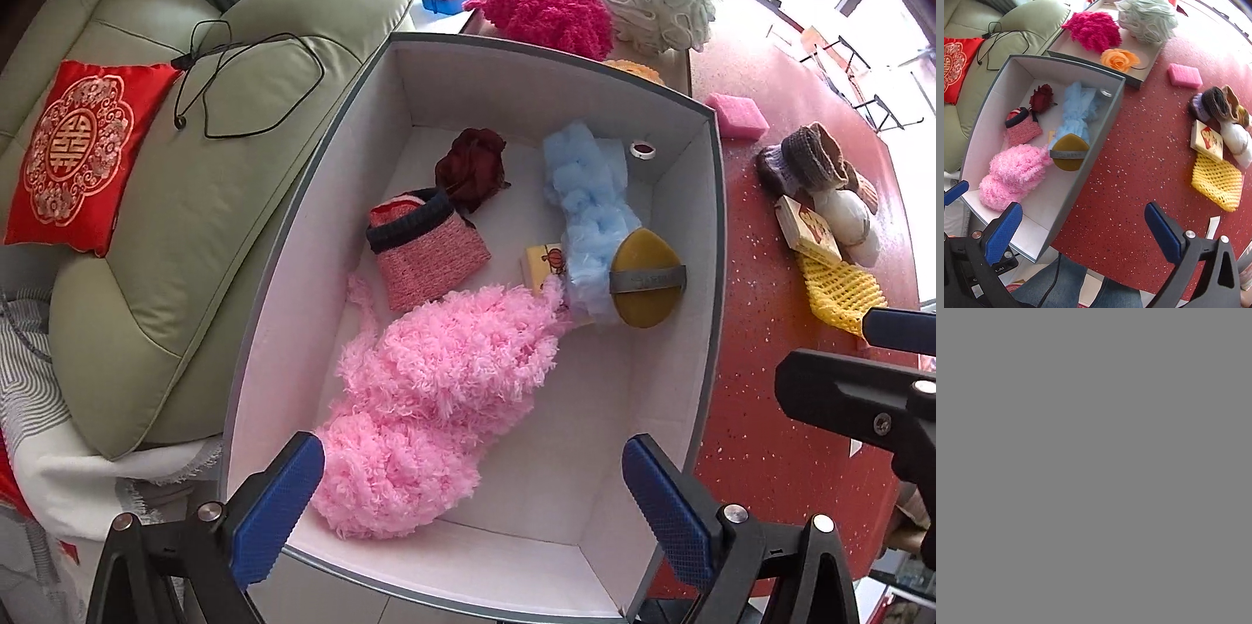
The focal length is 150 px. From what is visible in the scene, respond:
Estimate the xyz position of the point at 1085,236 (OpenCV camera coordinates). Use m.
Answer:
(-0.020, 0.156, 0.247)

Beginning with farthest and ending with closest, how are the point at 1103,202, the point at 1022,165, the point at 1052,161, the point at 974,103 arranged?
the point at 974,103, the point at 1103,202, the point at 1052,161, the point at 1022,165

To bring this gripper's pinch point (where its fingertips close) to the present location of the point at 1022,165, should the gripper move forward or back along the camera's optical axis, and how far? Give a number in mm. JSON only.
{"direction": "forward", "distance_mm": 69}

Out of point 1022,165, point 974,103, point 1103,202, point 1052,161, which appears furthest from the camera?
point 974,103

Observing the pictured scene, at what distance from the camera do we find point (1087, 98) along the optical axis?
213mm

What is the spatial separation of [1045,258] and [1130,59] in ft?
3.90

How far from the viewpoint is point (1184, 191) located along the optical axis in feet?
0.76

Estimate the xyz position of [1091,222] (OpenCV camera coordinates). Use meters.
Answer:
(-0.010, 0.124, 0.247)

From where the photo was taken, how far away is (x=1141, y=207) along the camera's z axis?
0.24 metres

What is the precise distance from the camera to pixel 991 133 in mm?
224

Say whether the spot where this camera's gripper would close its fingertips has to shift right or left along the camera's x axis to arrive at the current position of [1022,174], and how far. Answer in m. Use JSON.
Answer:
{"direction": "left", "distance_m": 0.100}

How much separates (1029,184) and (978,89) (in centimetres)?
51.7

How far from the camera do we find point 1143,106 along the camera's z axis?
0.808ft

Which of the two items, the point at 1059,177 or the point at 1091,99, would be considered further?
the point at 1059,177

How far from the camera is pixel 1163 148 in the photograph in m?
0.24

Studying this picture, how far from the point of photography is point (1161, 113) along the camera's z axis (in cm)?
24.1

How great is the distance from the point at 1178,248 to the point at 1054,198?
0.770 ft

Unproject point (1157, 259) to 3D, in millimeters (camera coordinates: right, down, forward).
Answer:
(132, 215, 227)

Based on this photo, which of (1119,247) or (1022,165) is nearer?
(1022,165)

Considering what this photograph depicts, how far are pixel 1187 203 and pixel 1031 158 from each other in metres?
0.28

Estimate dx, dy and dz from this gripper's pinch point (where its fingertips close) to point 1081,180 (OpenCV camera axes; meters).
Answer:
(-0.010, -0.008, 0.065)

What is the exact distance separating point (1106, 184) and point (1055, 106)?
172 mm

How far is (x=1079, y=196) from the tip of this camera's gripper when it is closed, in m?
0.13

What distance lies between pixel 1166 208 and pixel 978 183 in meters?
0.38

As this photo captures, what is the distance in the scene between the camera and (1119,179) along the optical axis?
0.806ft

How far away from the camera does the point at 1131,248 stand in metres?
0.24
